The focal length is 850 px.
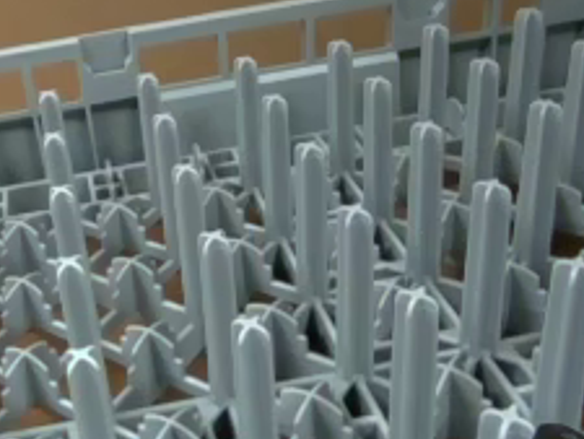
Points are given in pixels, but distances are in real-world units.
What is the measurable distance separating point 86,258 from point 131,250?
27 mm

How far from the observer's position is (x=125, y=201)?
1.494 ft

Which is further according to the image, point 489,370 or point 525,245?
point 525,245

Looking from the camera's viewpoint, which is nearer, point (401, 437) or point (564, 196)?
point (401, 437)

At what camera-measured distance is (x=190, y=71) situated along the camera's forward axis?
1.690 feet

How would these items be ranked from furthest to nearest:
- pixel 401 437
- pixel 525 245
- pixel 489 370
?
pixel 525 245
pixel 489 370
pixel 401 437

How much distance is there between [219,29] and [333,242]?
143mm

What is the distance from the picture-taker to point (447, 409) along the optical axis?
1.057 ft

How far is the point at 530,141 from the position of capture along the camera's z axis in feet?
1.364

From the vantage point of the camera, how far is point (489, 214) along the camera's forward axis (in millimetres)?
334

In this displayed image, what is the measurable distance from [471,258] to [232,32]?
0.684 ft

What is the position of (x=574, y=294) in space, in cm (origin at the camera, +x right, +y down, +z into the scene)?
(8.9, 2.3, 29.9)

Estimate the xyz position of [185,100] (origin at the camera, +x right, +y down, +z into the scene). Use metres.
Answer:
(-0.062, -0.069, 0.484)

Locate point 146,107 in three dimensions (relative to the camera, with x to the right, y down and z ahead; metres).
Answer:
(-0.083, -0.064, 0.473)

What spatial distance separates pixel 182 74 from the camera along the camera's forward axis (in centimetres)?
51.4

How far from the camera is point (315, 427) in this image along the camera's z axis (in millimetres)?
324

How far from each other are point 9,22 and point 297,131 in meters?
0.237

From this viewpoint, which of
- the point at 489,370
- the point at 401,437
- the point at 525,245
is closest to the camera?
the point at 401,437

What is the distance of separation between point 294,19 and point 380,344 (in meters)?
0.207

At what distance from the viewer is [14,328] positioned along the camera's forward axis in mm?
378

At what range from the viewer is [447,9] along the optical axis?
487 mm

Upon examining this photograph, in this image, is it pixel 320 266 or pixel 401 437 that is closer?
pixel 401 437

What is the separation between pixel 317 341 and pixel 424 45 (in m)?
0.190
